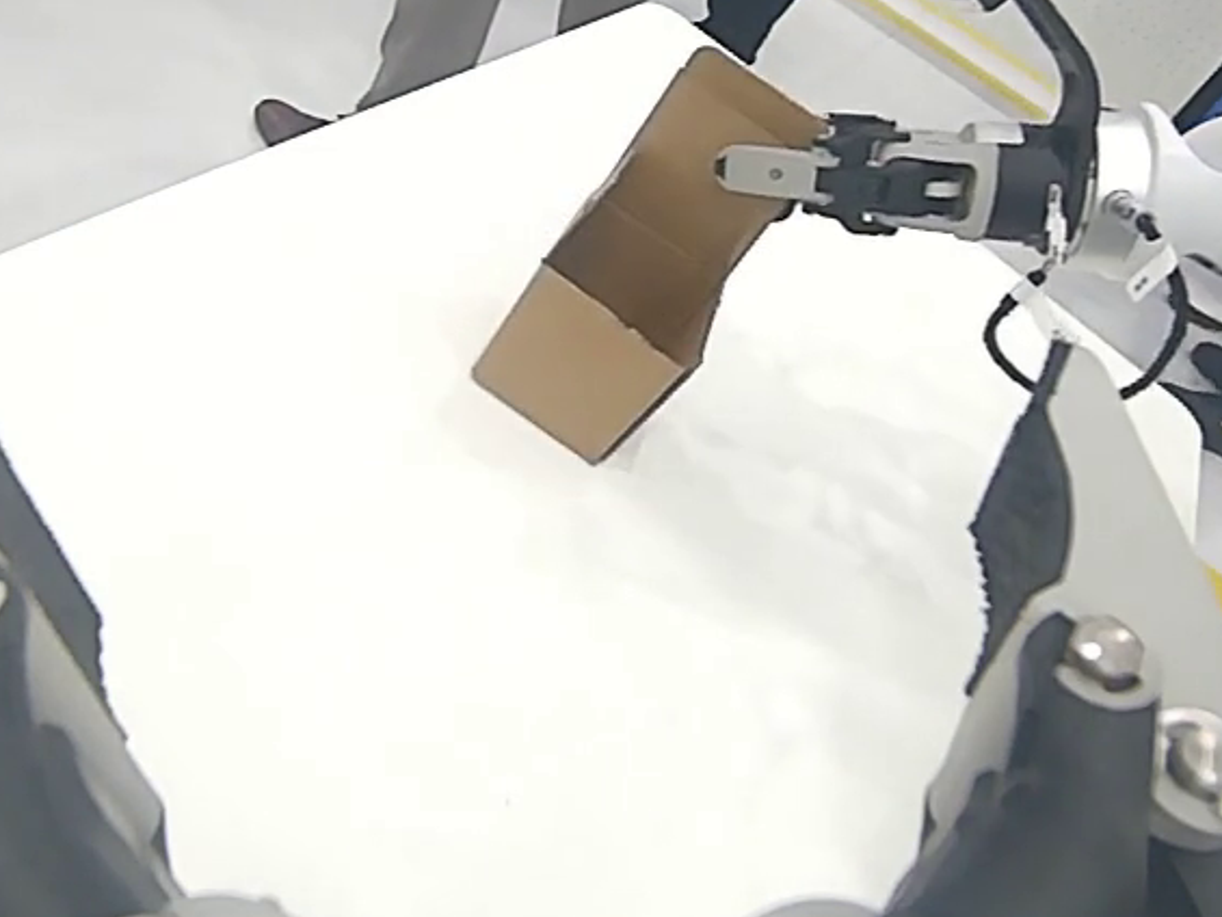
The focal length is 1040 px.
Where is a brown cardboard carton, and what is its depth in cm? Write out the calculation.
Position in the image: (626, 297)
Opposite edges: (543, 430), (771, 88)
Apparent size = √((771 - 543)² + (430 - 88)²) = 411 px
Real size ≈ 19.6 cm
Depth = focal length × real size / apparent size = 1040 × 19.6 / 411 = 49.6 cm
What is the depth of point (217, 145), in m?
1.521
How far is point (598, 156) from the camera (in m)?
0.720
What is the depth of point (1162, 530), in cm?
9.7
